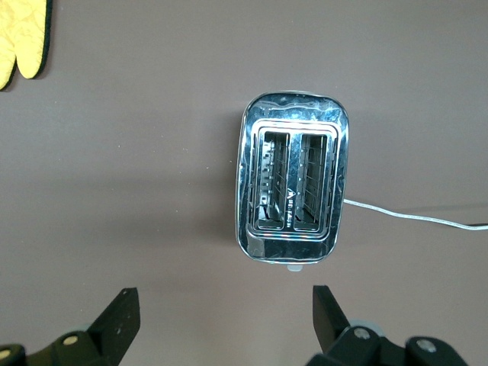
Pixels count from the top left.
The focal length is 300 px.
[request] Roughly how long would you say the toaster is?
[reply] 9.7 inches
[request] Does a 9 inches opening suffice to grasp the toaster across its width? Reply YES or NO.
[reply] YES
